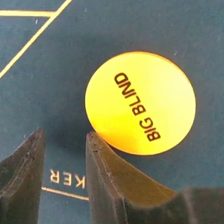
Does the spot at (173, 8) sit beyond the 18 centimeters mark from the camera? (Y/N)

N.

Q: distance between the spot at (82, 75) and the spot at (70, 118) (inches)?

Around 0.9 inches.

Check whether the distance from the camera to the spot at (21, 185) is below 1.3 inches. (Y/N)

N.

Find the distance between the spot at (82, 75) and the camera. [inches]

Around 5.4 inches.

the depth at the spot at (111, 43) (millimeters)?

Around 128 millimeters.

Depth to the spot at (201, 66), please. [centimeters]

Around 12.5 centimeters.

